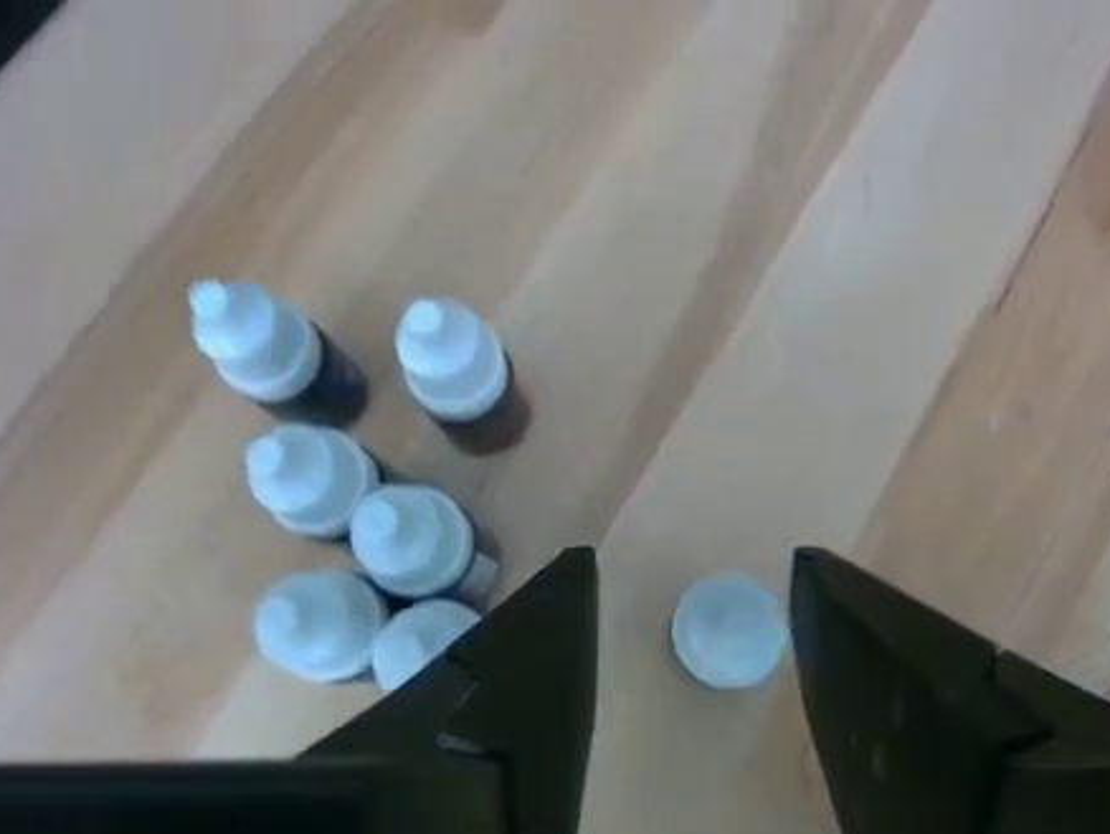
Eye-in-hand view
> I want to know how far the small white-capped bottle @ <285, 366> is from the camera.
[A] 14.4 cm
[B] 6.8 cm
[A] 14.4 cm
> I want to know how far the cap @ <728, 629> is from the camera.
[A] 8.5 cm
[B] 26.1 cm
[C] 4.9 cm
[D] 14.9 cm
[D] 14.9 cm
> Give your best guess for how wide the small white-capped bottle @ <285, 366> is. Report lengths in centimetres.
1.7 cm
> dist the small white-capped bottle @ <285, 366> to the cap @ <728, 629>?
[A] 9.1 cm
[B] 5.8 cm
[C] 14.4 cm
[A] 9.1 cm
